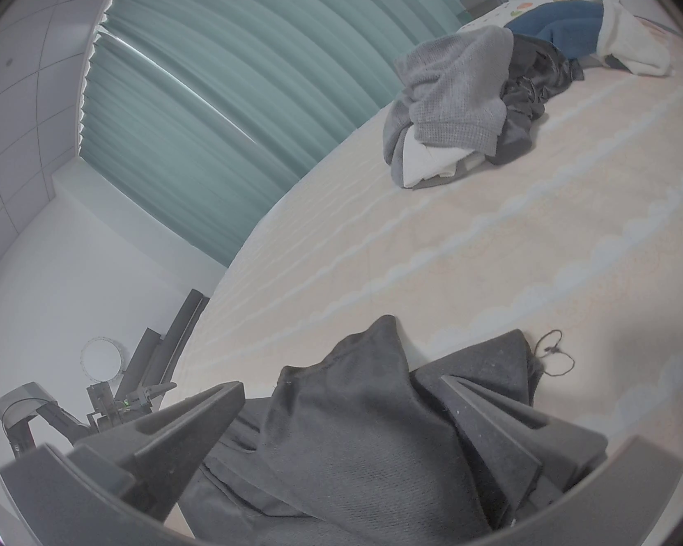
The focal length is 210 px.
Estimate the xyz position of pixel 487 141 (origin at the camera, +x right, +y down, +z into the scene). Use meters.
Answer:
(0.130, -0.117, 0.149)

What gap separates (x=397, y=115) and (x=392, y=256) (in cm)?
22.1

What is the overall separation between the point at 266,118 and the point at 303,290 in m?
1.429

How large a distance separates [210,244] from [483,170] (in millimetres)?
2570

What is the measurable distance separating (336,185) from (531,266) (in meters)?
0.491

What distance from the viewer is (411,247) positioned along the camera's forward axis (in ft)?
0.651

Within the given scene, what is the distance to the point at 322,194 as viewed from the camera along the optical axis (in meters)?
0.583

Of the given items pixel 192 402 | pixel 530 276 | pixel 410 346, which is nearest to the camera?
pixel 192 402

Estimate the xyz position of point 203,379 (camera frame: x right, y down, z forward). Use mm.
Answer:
(-337, 261, 428)

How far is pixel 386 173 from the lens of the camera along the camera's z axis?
0.344 m

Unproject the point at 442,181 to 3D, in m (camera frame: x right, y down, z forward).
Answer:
(0.113, -0.103, 0.216)

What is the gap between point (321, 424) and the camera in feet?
0.384

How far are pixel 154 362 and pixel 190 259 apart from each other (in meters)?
1.190

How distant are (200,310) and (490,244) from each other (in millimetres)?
2527

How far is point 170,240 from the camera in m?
1.993

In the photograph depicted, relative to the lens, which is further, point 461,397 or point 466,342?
point 466,342

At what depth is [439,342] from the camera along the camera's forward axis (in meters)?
0.127

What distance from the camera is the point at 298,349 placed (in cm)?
23.1

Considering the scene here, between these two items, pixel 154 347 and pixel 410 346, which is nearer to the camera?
pixel 410 346

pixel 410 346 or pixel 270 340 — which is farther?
pixel 270 340

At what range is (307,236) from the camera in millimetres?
445

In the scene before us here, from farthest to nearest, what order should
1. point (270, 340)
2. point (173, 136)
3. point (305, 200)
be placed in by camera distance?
point (173, 136)
point (305, 200)
point (270, 340)

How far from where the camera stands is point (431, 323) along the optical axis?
0.140 meters
